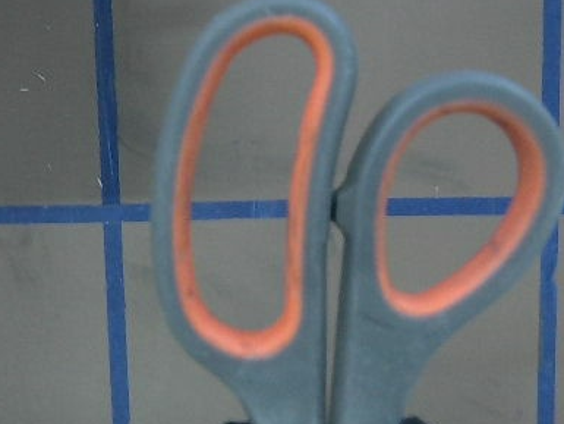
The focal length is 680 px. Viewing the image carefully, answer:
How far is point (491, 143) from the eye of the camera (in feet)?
1.202

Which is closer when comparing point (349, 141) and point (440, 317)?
point (440, 317)

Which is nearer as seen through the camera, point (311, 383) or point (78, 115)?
point (311, 383)

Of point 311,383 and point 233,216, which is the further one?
point 233,216

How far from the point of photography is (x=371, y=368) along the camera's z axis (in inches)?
5.24

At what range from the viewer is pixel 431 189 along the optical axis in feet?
1.209

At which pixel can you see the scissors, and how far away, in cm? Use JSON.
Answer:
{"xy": [353, 226], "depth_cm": 13.0}

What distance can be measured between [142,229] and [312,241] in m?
0.248

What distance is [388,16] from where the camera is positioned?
1.171 feet

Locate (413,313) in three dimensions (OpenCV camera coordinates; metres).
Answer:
(0.025, 0.020, 0.132)

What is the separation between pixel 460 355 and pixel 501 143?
0.119m

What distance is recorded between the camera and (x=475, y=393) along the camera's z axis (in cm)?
38.3

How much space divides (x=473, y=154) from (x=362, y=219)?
25.5 cm

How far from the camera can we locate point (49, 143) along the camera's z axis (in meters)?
0.360

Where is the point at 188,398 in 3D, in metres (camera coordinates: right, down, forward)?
(-0.052, 0.103, 0.379)

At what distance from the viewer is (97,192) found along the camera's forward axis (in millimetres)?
364

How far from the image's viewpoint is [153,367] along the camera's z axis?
0.376 meters

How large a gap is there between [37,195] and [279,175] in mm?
130
